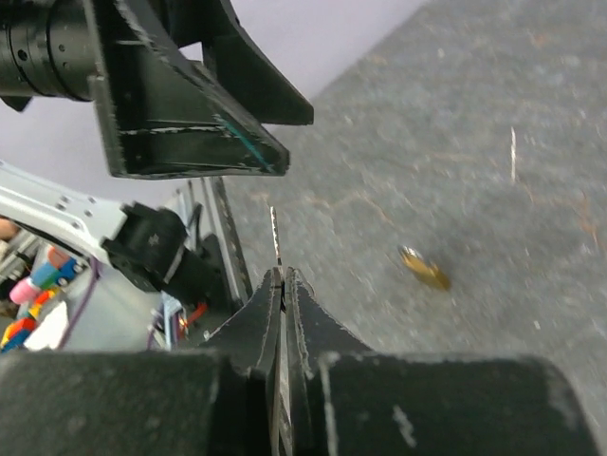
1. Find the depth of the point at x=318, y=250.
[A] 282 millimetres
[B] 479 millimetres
B
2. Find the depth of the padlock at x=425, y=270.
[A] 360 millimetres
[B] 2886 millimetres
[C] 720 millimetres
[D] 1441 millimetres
A
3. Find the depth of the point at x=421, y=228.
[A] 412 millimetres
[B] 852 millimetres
A
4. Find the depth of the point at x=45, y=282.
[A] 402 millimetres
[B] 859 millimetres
B
